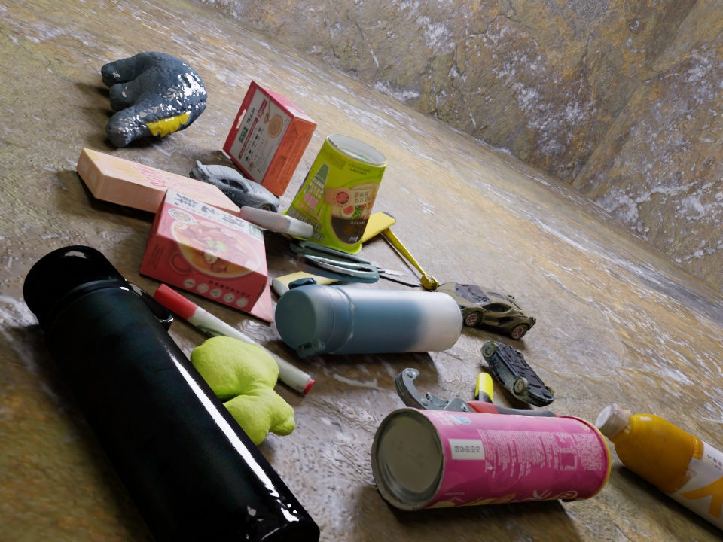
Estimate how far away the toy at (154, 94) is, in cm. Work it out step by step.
Edge pixels: (109, 96), (207, 96)
Real size parallel to the image plane ≈ 13.5 cm
Apparent size = 207 - 109 = 98 px
Focal length ≈ 690 px
Distance from the camera = focal length · real size / apparent size = 690 · 13.5 / 98 = 95.1 cm
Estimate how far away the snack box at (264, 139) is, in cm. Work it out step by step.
Edge pixels: (287, 98), (247, 177)
Real size parallel to the image plane ≈ 12.3 cm
Apparent size = √((287 - 247)² + (177 - 98)²) = 89 px
Distance from the camera = focal length · real size / apparent size = 690 · 12.3 / 89 = 95.4 cm
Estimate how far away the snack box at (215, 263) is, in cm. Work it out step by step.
Edge pixels: (141, 262), (273, 313)
Real size parallel to the image plane ≈ 13.1 cm
Apparent size = √((273 - 141)² + (313 - 262)²) = 142 px
Distance from the camera = focal length · real size / apparent size = 690 · 13.1 / 142 = 63.7 cm
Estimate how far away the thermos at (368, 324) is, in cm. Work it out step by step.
Edge pixels: (275, 320), (462, 320)
Real size parallel to the image plane ≈ 17.8 cm
Apparent size = 462 - 275 = 187 px
Distance from the camera = focal length · real size / apparent size = 690 · 17.8 / 187 = 65.7 cm
